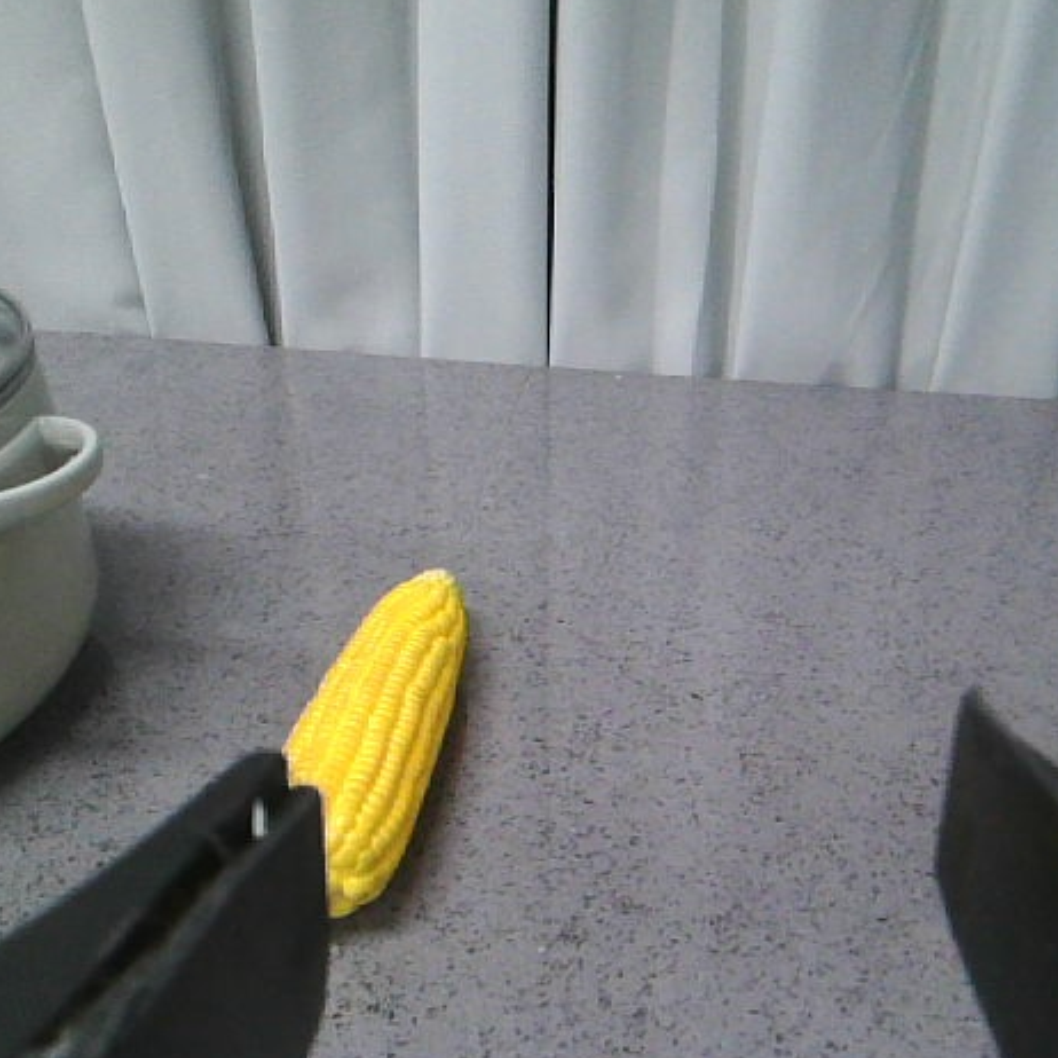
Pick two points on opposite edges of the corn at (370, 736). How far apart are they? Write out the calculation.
Physical span ≈ 4.9 cm
Edge pixels: (302, 714), (437, 759)
Apparent span = √((437 - 302)² + (759 - 714)²) = 142 px
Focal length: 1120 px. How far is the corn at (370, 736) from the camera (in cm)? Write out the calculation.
Depth = focal length × physical span / apparent span = 1120 × 4.9 / 142 = 38.6 cm
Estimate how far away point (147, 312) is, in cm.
80.6
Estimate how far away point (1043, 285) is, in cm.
73.0
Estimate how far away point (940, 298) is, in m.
0.750
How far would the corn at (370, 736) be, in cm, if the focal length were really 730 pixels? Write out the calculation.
Depth = focal length × physical span / apparent span = 730 × 4.9 / 142 = 25.2 cm
